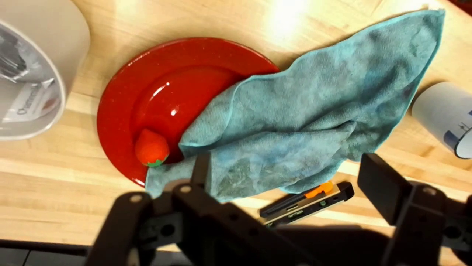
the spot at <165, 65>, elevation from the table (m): 0.02
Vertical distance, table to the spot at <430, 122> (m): 0.05
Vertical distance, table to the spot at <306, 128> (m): 0.04
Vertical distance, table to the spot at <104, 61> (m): 0.00
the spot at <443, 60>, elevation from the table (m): 0.00
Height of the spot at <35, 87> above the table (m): 0.05
